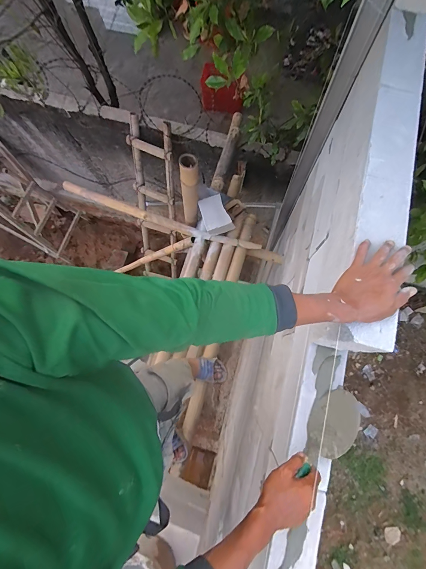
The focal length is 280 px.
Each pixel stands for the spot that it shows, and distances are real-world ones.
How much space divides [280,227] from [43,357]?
75.11 inches

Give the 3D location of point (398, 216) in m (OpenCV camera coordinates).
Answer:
(0.374, -0.138, 0.528)

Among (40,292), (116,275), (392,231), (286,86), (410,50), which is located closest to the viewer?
(40,292)

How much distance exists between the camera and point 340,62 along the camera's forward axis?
34.21 inches

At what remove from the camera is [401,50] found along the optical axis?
62.2cm

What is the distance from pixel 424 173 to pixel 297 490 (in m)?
1.464

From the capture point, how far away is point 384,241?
0.515m

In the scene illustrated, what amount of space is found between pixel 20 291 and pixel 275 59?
1.674m

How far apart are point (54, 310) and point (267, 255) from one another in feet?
5.061

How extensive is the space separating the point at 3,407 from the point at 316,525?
683 mm

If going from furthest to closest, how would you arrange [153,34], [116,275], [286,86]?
1. [286,86]
2. [153,34]
3. [116,275]

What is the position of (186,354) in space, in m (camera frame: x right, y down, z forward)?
(-0.136, 0.372, 1.515)

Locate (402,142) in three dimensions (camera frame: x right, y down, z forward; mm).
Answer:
(415, -311, 565)

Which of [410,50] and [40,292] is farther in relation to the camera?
[410,50]

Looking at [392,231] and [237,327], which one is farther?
[392,231]

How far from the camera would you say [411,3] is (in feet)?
2.063

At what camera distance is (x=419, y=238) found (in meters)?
0.996

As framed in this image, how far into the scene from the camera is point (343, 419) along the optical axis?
1.938 ft

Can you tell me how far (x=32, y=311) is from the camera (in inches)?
8.49

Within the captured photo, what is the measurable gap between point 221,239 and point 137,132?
1.265 m

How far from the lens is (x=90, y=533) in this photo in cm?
32.6

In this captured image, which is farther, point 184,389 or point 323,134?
point 323,134

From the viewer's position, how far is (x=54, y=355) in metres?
0.225
